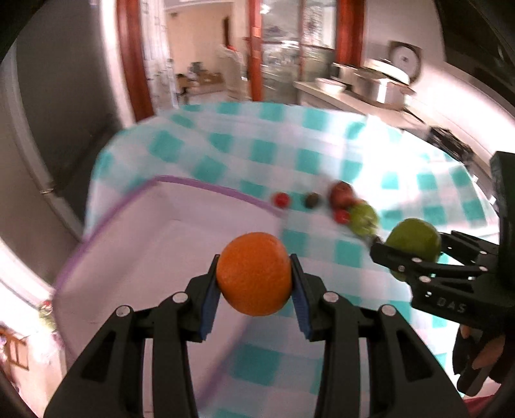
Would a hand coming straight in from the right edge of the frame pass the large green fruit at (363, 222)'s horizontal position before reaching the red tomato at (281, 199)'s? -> yes
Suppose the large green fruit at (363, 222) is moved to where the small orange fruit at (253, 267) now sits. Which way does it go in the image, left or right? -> left
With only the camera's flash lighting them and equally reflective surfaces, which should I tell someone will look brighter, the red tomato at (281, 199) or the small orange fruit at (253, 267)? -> the small orange fruit
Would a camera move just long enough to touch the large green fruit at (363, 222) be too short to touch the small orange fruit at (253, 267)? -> no
